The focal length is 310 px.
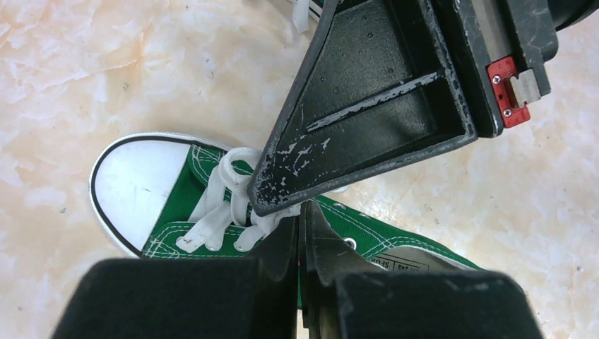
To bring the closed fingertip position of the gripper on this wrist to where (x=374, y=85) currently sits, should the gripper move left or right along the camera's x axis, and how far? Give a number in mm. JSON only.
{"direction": "right", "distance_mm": 25}

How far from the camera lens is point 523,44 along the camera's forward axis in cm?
8.3

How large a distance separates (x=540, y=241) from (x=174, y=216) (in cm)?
28.3

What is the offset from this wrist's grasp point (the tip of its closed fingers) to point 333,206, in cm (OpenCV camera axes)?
(2.0, 0.6, 6.2)

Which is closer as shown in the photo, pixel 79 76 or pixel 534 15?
pixel 534 15

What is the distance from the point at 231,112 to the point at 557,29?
201mm

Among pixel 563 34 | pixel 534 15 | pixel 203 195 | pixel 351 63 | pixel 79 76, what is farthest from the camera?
pixel 563 34

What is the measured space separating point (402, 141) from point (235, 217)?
3.93 inches

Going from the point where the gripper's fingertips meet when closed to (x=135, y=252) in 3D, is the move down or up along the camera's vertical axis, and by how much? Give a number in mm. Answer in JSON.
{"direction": "down", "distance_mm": 38}

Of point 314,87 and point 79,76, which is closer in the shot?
point 314,87

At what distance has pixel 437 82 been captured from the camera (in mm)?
99

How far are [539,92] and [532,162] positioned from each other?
0.749ft

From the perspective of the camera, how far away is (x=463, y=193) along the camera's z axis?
25.2 cm

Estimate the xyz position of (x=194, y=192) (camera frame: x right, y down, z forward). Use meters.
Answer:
(-0.066, 0.014, 0.184)

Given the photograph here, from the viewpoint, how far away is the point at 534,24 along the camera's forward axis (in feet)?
0.27

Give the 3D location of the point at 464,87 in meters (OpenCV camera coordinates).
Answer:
(0.049, -0.025, 0.093)

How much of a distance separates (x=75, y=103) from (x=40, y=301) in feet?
0.46

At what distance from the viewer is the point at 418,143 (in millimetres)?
107

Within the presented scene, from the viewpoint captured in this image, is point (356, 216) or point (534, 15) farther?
point (356, 216)

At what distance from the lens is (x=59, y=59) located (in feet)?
0.77

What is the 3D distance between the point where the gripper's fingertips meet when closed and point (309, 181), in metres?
0.04

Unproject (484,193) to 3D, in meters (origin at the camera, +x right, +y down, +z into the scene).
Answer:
(0.151, 0.020, 0.254)

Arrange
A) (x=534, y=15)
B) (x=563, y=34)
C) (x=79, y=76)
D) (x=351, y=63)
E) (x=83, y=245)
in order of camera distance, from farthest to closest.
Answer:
(x=563, y=34) > (x=79, y=76) > (x=83, y=245) > (x=351, y=63) > (x=534, y=15)

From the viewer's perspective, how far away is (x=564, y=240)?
25.3 cm

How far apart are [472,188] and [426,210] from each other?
4.6 cm

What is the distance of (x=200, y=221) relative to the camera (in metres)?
0.17

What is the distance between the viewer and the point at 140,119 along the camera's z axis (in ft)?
0.76
